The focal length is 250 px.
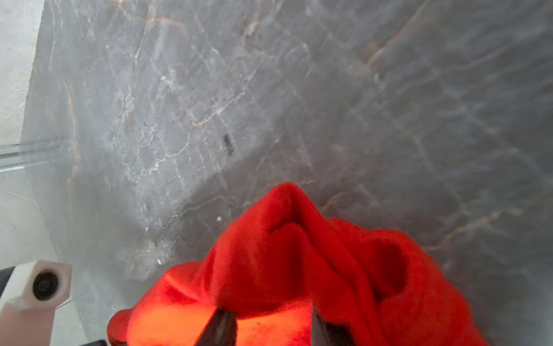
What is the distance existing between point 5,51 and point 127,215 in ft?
0.798

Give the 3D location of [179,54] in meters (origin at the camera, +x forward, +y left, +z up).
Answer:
(0.115, 0.045, 0.052)

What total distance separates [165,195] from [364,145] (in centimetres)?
12.5

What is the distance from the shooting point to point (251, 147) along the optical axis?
102mm

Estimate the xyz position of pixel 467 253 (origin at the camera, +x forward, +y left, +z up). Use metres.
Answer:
(0.066, -0.050, -0.019)

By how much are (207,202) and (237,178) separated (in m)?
0.028

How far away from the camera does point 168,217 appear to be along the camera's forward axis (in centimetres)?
15.8

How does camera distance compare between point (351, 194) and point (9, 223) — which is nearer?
point (351, 194)

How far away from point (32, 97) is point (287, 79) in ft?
1.169

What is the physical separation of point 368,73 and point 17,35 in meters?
0.360

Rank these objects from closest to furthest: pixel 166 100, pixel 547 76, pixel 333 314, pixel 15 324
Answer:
pixel 547 76, pixel 333 314, pixel 166 100, pixel 15 324

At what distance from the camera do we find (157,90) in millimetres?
133

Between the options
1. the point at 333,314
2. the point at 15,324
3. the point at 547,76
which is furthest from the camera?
the point at 15,324

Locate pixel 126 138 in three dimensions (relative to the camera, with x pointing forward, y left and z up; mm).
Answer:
(167, 101, 22)

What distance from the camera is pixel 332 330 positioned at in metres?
0.074

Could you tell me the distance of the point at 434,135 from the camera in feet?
0.210

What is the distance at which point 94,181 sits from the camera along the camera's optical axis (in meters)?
0.225

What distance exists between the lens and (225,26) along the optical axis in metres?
0.095

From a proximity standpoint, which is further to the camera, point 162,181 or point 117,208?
point 117,208

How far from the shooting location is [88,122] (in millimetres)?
201

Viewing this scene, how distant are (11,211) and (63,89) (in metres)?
0.405

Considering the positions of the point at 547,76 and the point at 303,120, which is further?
the point at 303,120

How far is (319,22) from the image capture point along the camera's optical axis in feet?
0.243
